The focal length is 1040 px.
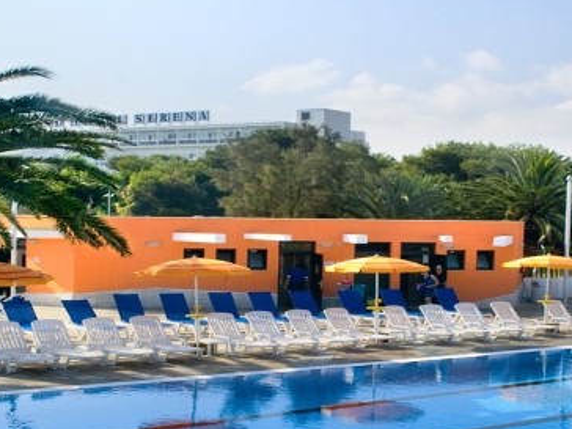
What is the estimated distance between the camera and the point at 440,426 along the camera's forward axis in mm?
11971

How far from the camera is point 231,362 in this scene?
1623 centimetres

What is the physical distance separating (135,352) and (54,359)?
4.00 feet

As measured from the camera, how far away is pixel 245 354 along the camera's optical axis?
17.1 m

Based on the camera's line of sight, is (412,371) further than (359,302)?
No

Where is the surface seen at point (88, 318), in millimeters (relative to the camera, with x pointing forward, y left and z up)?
(17577, 3296, -1744)

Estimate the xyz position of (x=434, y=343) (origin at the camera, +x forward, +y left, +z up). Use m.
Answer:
(19.15, -2.76, -2.39)

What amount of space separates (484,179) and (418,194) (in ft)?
8.21

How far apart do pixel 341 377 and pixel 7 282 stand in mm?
5083

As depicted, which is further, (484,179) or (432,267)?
(484,179)

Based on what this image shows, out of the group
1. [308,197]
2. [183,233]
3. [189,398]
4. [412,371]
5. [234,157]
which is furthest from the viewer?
[234,157]

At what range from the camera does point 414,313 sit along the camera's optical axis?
960 inches

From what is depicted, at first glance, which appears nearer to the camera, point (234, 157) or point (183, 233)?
point (183, 233)

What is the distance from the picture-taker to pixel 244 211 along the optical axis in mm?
49058

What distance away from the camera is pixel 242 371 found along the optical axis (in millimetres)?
15378

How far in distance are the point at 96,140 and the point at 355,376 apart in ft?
18.1

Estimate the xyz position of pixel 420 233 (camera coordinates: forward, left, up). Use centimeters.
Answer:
(2727, -355, -50)

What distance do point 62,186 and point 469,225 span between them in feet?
46.8

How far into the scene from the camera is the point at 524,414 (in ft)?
42.1

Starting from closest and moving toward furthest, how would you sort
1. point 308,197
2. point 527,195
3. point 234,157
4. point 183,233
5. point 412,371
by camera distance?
point 412,371
point 183,233
point 527,195
point 308,197
point 234,157

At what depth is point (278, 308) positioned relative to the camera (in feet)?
82.9

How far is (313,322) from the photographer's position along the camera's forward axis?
18.0 m

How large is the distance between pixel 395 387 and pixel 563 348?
556 centimetres
